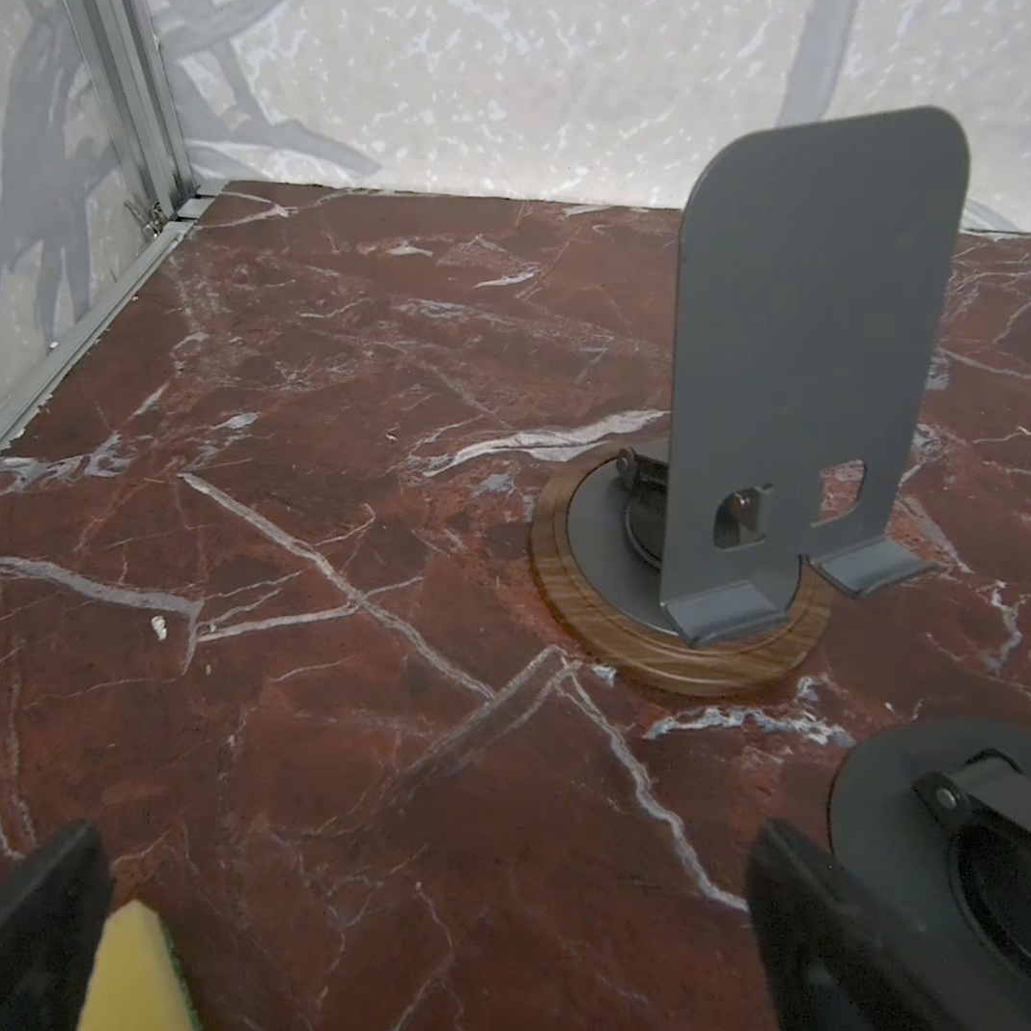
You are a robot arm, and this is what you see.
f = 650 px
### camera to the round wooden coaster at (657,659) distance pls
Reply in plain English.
Relative to the camera, the round wooden coaster at (657,659) sits at a depth of 187 millimetres.

